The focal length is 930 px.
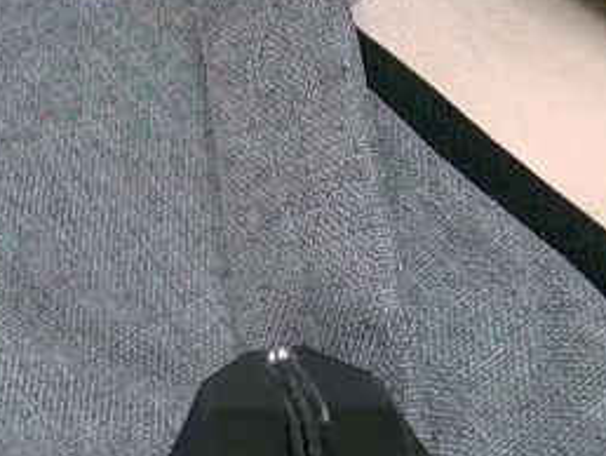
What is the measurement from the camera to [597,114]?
0.133m

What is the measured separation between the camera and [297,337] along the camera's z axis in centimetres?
9.9

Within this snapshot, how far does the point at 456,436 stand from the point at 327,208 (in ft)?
0.093

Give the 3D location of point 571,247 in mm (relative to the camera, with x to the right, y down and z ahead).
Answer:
(30, 2, 110)

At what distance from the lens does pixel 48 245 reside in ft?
0.360

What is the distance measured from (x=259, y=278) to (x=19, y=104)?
43 millimetres

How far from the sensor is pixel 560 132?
132 millimetres

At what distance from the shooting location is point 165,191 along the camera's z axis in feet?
0.374

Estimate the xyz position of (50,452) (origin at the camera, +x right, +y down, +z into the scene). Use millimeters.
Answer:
(-27, 24, 94)

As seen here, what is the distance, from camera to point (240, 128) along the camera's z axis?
0.114 m

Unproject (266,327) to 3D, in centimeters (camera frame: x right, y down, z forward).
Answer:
(-0.4, 1.1, 10.1)

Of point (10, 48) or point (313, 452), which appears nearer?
point (313, 452)

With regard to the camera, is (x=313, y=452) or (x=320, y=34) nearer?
(x=313, y=452)

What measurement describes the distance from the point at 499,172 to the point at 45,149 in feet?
0.185

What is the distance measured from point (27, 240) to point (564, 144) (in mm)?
73

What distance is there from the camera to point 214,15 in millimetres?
124

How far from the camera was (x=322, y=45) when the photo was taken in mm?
116

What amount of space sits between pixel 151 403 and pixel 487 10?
0.080 meters

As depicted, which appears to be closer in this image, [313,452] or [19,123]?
[313,452]

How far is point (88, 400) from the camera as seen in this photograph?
0.323 feet
